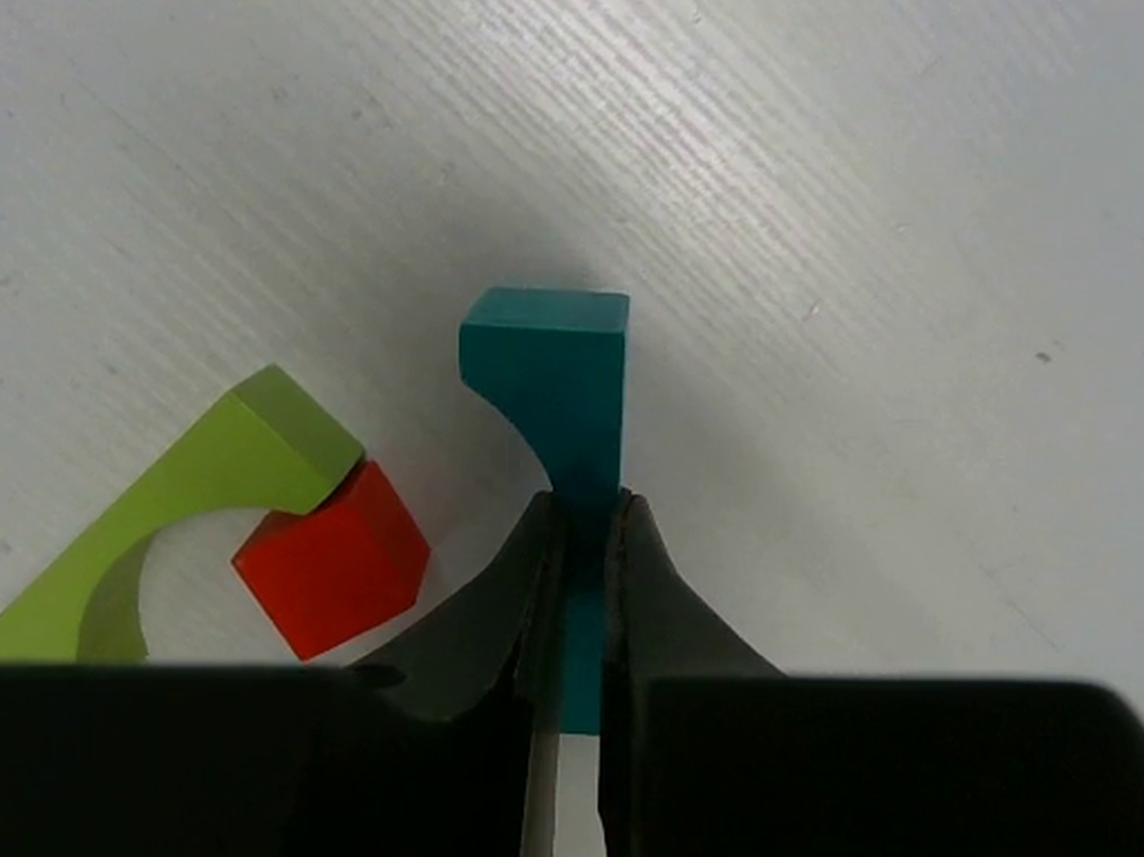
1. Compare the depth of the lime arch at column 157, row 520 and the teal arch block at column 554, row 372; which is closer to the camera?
The teal arch block
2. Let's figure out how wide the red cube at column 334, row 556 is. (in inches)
1.0 inches
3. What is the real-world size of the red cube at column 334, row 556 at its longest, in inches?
1.4 inches
